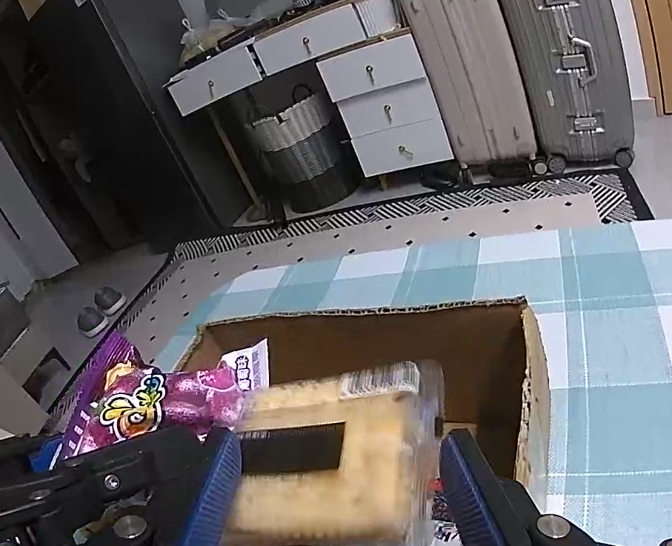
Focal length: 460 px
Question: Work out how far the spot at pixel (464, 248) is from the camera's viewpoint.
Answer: 0.48 m

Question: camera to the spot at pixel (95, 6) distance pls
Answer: 1.65 m

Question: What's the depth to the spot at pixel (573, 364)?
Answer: 0.30 m

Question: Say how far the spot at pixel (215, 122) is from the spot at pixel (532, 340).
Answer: 2.13 m

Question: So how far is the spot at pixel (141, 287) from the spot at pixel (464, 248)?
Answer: 2.12 m

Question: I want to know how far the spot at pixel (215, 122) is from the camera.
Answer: 2.07 m

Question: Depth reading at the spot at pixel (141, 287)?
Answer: 2.25 m

